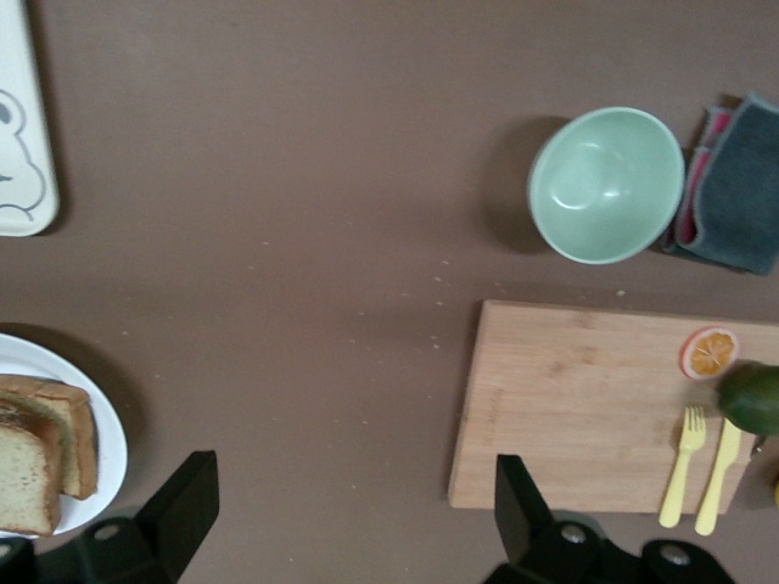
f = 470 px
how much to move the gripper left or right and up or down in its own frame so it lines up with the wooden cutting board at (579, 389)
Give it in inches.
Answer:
7.9 to the right, 2.8 down
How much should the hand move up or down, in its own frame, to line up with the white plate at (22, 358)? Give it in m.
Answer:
0.025 down
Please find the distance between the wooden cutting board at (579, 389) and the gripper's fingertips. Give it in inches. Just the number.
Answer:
14.5
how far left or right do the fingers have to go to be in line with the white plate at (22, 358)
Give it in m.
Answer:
0.313 to the left
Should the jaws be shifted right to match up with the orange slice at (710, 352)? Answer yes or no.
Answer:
Yes.
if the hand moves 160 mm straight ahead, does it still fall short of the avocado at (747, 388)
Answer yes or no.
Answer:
Yes.
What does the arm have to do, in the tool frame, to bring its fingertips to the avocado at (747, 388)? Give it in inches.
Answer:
13.7 to the right, 2.4 down, 10.5 forward
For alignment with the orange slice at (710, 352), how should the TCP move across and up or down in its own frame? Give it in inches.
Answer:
12.9 to the right, 1.3 down
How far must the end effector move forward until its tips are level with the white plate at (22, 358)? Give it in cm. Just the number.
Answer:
24.8
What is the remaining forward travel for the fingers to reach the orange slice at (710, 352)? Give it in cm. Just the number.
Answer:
29.2
